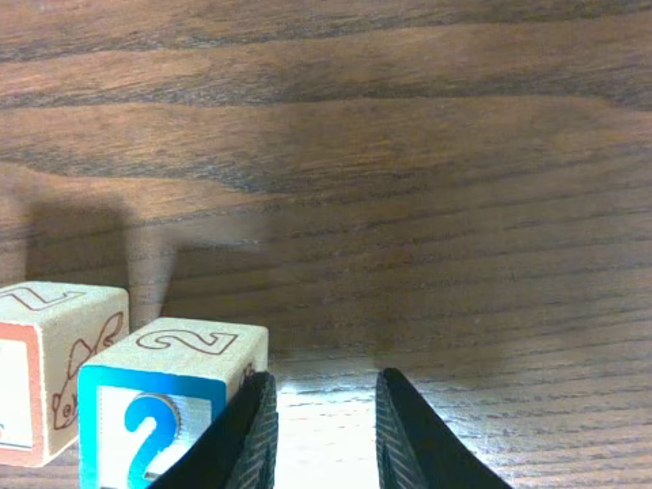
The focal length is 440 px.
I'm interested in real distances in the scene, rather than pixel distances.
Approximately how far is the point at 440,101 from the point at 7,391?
0.11 m

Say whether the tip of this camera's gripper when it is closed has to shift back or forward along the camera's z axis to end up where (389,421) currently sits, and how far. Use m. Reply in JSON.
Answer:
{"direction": "back", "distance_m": 0.018}

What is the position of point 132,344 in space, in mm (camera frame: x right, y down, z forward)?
(-40, 21, 90)

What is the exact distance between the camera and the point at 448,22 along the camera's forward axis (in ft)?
0.31

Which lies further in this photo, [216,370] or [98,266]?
[98,266]

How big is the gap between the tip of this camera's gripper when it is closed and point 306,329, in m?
0.02

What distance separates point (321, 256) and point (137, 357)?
4.5cm

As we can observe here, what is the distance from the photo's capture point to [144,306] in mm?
111

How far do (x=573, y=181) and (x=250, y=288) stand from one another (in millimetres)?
77

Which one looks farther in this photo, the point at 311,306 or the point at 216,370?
the point at 311,306

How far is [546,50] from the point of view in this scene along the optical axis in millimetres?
92

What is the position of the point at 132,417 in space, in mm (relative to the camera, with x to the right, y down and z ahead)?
(-35, 31, 79)

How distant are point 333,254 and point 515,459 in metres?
0.07

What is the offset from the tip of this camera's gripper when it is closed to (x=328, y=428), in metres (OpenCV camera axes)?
(0.002, 0.011, 0.014)

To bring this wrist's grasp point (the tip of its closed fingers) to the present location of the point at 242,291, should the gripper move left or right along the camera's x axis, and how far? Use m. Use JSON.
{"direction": "left", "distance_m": 0.019}

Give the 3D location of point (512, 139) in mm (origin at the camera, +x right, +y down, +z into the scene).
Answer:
(40, -23, 95)

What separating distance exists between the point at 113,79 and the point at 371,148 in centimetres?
6.4

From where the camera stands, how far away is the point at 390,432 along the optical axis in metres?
0.07

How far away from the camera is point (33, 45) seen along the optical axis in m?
0.11

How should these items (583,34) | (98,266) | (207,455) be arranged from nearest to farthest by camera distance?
(207,455), (583,34), (98,266)

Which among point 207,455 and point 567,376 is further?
point 567,376

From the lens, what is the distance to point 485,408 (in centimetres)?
10.4

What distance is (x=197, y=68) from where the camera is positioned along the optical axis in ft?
0.34

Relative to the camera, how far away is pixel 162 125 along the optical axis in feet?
0.34

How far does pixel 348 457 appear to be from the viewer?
110mm

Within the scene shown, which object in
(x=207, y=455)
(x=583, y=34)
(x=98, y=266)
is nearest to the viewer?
(x=207, y=455)
